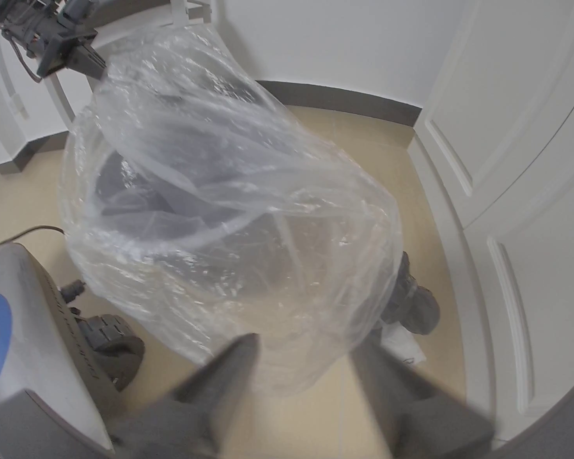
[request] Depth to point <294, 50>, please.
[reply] Looks like 55.7 cm.
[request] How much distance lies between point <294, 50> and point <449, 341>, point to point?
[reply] Roughly 92.8 cm in a straight line.
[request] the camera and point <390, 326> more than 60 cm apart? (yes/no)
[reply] No
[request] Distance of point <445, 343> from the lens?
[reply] 29.0 cm or so.
